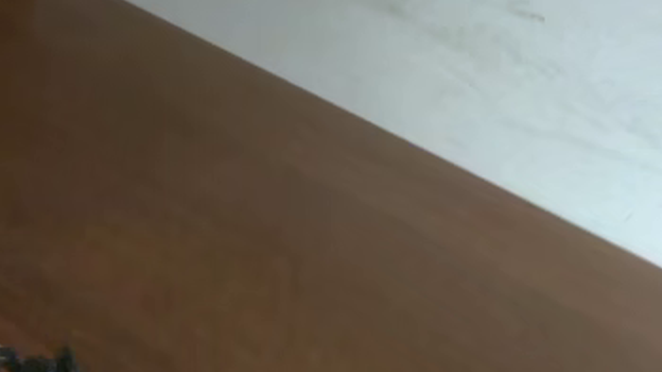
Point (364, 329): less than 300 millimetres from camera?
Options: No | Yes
No
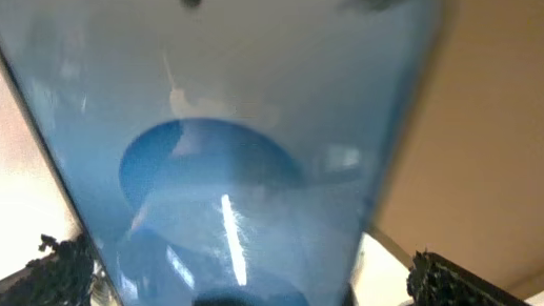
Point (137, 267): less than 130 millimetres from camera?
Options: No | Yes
Yes
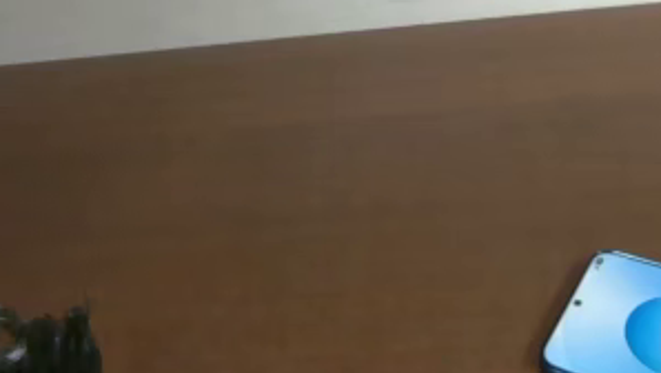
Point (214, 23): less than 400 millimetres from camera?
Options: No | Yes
No
